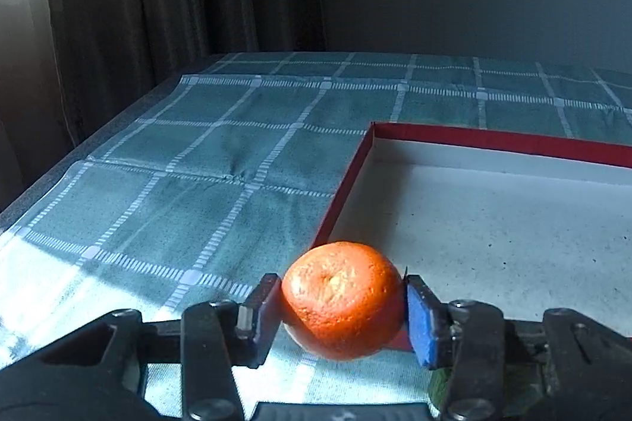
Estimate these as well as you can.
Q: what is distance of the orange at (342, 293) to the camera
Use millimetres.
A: 122
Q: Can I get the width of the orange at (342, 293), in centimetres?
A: 3.4
